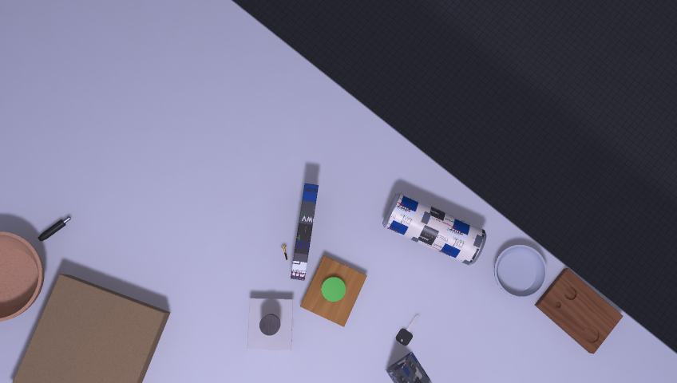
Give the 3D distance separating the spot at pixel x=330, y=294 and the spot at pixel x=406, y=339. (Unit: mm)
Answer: 122
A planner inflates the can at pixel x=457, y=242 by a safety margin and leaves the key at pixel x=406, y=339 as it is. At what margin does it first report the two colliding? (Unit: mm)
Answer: 90
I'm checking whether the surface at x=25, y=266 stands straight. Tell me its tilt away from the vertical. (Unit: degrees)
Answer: 90
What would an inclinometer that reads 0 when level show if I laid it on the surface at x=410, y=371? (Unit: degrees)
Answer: 65
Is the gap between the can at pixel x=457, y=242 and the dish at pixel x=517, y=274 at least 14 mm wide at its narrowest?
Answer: yes
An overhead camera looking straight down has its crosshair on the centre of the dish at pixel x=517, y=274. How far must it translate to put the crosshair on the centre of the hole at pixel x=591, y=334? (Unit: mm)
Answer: 128
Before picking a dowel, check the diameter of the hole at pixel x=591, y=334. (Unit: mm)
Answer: 22
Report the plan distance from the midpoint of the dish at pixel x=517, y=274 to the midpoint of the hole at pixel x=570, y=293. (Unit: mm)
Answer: 76
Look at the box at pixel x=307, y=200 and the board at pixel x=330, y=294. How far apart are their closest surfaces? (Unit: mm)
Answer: 10
